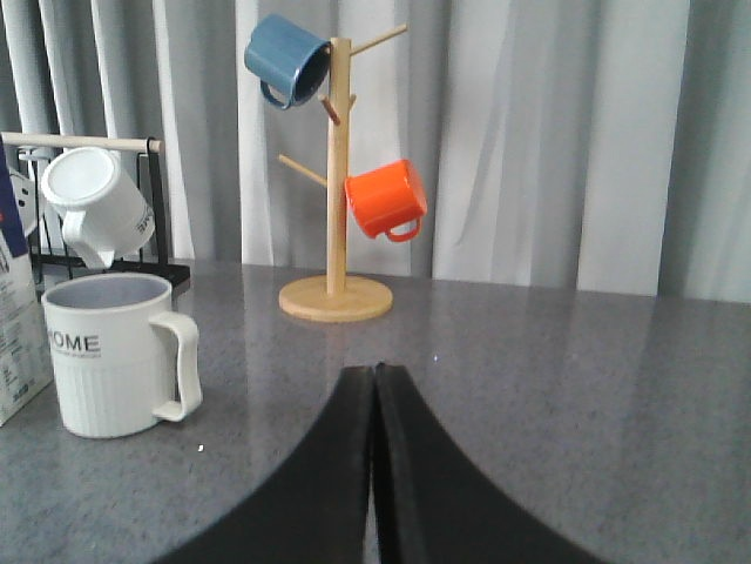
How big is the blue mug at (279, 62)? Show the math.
True size ≈ 8.2 cm
Edges: (248, 46), (320, 83)
Apparent size = √((320 − 248)² + (83 − 46)²) = 81 px
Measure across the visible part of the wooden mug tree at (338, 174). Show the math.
True size ≈ 29.1 cm
Edges: (331, 320), (346, 39)
Apparent size = √((346 − 331)² + (320 − 39)²) = 281 px
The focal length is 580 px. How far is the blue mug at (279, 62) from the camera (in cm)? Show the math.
Depth = focal length × true size ÷ apparent size = 580 × 8.2 ÷ 81 = 58.7 cm
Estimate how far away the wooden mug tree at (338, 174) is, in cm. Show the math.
Depth = focal length × true size ÷ apparent size = 580 × 29.1 ÷ 281 = 60.1 cm
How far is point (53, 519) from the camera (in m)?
0.328
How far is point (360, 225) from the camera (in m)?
0.615
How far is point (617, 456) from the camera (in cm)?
40.2
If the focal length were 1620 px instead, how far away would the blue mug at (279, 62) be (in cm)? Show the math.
Depth = focal length × true size ÷ apparent size = 1620 × 8.2 ÷ 81 = 164.0 cm
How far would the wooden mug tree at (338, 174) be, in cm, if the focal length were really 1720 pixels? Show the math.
Depth = focal length × true size ÷ apparent size = 1720 × 29.1 ÷ 281 = 178.1 cm
